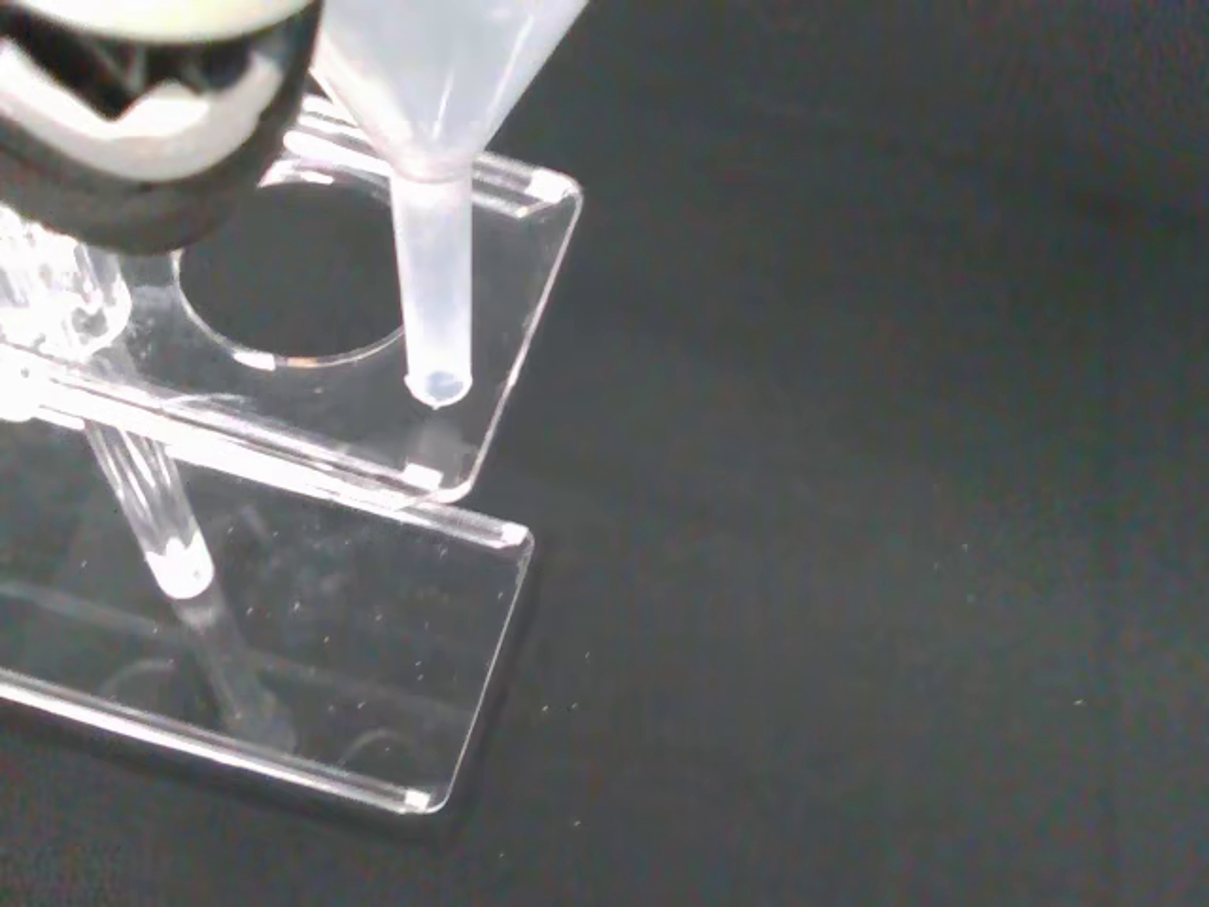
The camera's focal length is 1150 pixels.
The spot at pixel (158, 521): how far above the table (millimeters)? It's 50 mm up.
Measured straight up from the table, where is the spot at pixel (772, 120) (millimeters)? It's 0 mm up.
